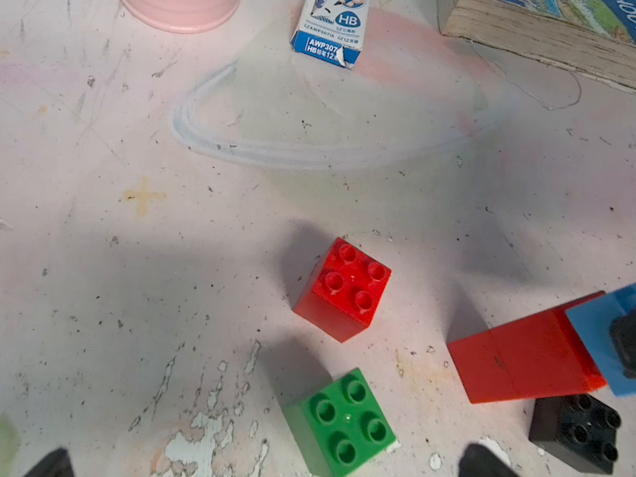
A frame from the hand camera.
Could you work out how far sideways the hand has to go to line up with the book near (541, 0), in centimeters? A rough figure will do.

22 to the right

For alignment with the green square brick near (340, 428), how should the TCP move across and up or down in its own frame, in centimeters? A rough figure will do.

3 to the right, then 7 down

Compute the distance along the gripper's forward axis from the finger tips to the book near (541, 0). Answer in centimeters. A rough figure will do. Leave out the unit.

31

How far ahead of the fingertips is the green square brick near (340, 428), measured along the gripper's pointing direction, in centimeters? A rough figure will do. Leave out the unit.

6

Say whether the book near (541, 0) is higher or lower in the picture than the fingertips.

higher

